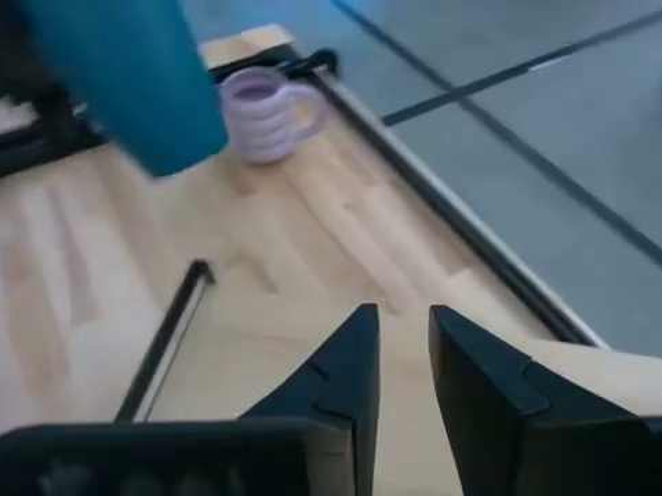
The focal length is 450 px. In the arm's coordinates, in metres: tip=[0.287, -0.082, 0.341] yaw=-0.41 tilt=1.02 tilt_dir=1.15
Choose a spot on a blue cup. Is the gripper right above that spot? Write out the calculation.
Blue cup: at (115, 43)
Where the gripper would land: below the picture
Error right in the picture ≈ -0.135 m
Error up in the picture ≈ 0.160 m
Picture right, in the arm's axes = (cos(yaw), sin(yaw)) = (cos(-0.41), sin(-0.41)) = (0.917, -0.399)
Picture up, in the arm's axes = (-sin(yaw), cos(yaw)) = (0.399, 0.917)
Move = error right · picture right + error up · picture up = -0.135 · (0.917, -0.399) + 0.160 · (0.399, 0.917) = (-0.060, 0.201) m
New position = tip + move = (0.287, -0.082) + (-0.060, 0.201) = (0.227, 0.119) m
Distance to move = √((-0.060)² + 0.201²) = 0.210 m
Lined up (within 0.02 m)? 0.210 ≥ 0.02, so no
